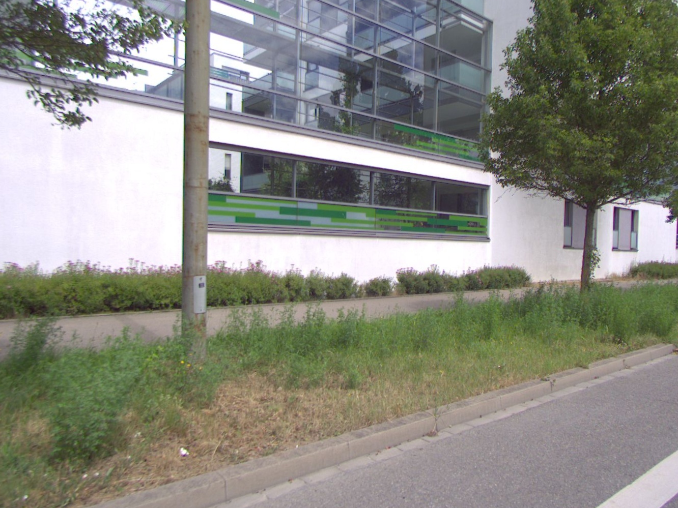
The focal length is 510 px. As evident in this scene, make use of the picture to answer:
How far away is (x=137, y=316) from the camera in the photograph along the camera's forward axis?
9458mm

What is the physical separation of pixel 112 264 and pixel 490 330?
8.03 meters

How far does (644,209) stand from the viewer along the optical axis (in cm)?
2941

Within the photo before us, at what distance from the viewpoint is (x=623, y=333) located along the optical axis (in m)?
8.86

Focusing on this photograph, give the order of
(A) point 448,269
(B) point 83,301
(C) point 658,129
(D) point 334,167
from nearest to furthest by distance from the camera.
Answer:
1. (C) point 658,129
2. (B) point 83,301
3. (D) point 334,167
4. (A) point 448,269

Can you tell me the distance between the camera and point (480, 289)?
17.1 m

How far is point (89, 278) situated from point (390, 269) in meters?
9.37

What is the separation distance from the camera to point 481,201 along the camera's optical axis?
20248 mm

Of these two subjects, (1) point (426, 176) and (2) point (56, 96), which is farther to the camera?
(1) point (426, 176)

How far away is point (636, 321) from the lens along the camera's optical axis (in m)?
7.93

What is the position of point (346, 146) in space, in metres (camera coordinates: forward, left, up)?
(15.13, -0.24, 3.12)

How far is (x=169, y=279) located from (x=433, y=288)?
26.7 ft

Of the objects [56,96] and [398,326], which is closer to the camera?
[56,96]

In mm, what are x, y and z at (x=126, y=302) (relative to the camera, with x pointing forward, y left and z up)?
(9877, 4125, -902)

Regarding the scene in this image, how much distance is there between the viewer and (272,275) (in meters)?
12.1

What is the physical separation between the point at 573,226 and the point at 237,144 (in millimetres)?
17936

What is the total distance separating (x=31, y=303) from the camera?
888 centimetres

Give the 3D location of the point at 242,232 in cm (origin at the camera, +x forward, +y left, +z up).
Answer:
(1303, 249, 55)

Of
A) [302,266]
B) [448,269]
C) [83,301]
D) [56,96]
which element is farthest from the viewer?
[448,269]

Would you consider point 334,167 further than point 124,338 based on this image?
Yes

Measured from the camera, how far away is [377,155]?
52.3 ft

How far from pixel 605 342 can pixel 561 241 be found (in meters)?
17.1

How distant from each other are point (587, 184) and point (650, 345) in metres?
2.91
